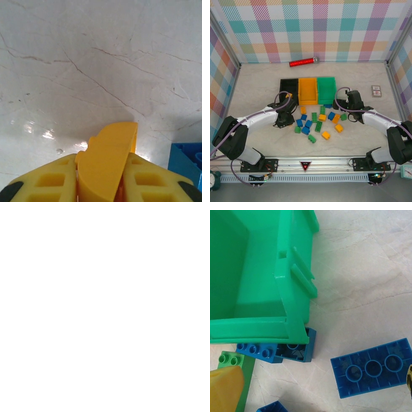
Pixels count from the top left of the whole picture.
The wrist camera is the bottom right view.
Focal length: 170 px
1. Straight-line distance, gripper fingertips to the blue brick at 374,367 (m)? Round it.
0.06
